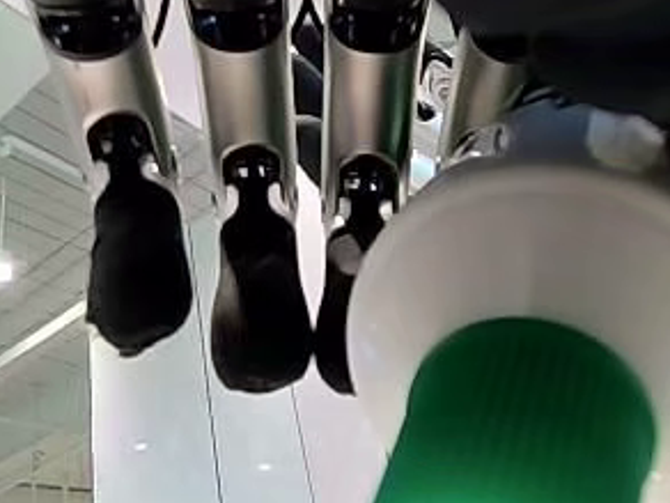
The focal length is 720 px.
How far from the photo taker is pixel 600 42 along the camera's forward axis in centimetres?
6.4

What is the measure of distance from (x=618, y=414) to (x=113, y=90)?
9.5 centimetres

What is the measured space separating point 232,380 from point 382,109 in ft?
0.180

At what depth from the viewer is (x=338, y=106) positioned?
0.134 metres

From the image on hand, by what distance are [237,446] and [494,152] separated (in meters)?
0.694

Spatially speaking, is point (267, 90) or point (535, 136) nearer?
point (535, 136)

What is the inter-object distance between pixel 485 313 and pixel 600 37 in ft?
0.122

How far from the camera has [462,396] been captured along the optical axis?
0.260 ft

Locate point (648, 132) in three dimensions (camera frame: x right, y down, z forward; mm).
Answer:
(38, -14, 88)

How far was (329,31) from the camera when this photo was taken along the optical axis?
11.6 cm

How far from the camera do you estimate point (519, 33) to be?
0.232 ft

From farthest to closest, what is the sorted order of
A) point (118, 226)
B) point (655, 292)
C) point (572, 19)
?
point (118, 226)
point (655, 292)
point (572, 19)

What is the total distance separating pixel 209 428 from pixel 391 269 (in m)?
0.676

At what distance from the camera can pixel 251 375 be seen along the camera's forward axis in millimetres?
122

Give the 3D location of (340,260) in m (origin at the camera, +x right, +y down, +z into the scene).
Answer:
(0.001, 0.002, 0.140)

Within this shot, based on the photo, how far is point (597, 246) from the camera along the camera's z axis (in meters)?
0.086

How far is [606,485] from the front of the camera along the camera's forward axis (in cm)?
7.2

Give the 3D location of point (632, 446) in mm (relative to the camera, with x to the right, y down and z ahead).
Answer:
(32, 21, 78)

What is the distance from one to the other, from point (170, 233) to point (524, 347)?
2.77 inches

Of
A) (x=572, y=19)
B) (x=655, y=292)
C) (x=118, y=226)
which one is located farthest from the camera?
(x=118, y=226)

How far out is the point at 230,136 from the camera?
0.142 m

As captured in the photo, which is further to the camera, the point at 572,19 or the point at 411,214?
the point at 411,214

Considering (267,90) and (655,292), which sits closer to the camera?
(655,292)
